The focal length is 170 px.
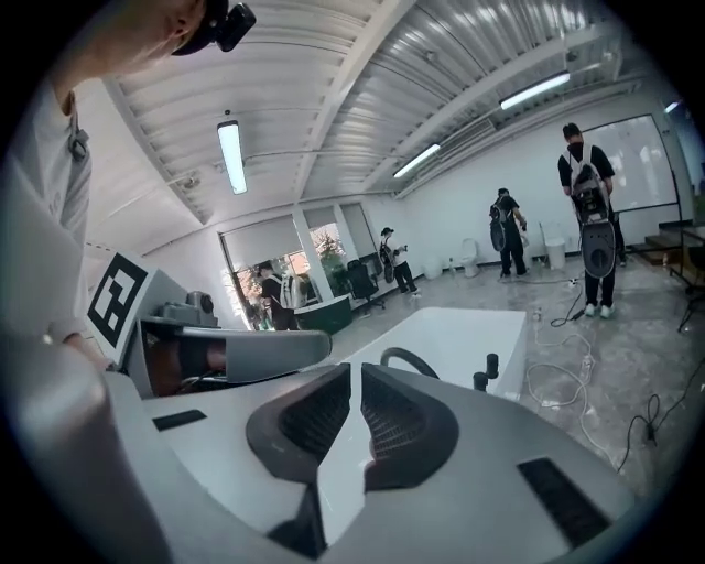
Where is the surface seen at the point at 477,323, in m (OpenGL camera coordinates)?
(0.719, -0.233, -0.847)

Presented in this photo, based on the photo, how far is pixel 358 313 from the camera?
3.69 metres

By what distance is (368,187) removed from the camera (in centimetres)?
370.0

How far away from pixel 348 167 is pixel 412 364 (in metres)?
3.57

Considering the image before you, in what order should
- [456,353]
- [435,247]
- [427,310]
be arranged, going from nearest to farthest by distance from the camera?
[456,353] → [427,310] → [435,247]

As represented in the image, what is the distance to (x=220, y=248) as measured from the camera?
264.3 cm

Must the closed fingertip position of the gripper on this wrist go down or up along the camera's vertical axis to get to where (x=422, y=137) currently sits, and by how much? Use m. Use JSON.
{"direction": "up", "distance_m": 2.477}

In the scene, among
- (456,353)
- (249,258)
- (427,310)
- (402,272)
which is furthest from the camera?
(402,272)

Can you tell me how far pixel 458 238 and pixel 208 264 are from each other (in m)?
5.50

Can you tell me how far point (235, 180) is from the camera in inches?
61.65

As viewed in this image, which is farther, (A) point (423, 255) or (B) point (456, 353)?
(A) point (423, 255)

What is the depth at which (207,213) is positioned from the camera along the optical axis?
2305mm

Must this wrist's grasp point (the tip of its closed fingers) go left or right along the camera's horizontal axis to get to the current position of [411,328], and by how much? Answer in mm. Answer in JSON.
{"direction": "right", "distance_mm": 406}

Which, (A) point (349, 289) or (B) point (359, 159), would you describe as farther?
(A) point (349, 289)

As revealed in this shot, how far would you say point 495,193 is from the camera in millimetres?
2580

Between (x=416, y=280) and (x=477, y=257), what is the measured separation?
179.8cm

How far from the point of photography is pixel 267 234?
3183 mm

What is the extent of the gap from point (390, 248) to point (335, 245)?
4.239 feet

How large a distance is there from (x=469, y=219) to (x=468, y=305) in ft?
7.68

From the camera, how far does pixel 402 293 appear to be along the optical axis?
3.97 metres

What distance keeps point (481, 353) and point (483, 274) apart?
3.06 m

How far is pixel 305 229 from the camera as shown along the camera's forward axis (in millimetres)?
3495

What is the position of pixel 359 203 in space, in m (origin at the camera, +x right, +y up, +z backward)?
(0.099, 2.163, -4.200)

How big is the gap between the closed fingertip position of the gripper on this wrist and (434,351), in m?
1.25

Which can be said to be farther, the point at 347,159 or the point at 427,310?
the point at 347,159

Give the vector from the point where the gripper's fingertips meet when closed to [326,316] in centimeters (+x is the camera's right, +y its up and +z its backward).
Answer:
(-51.7, -53.2, -281.6)

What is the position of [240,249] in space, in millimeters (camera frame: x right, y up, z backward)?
(-2325, 698, -2941)
